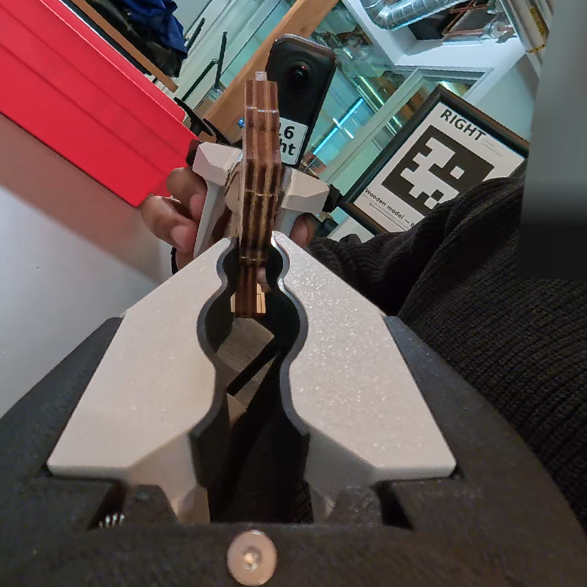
Operator: how much deeper in the frame is the spot at pixel [255, 295] than the wooden model at [259, 195]
No need to be exact. Answer in a sentence.
Robot: It's 3 cm deeper.
Operator: how much deeper in the frame is the spot at pixel [28, 126] than the spot at pixel [354, 519]
No need to be exact. Answer in a sentence.
Robot: It's 30 cm deeper.
Operator: how much deeper in the frame is the spot at pixel [545, 447] than the spot at pixel [300, 384]
No need to be exact. Answer in a sentence.
Robot: It's 13 cm deeper.
Operator: How far does the camera sit from the spot at pixel [155, 240]? No need to be exact. Answer in a sentence.
Robot: The camera is 40 cm from the spot at pixel [155, 240].
Operator: Distance of the spot at pixel [383, 261] from the lens? No need to be exact. Answer in a sentence.
Robot: That's 43 cm.
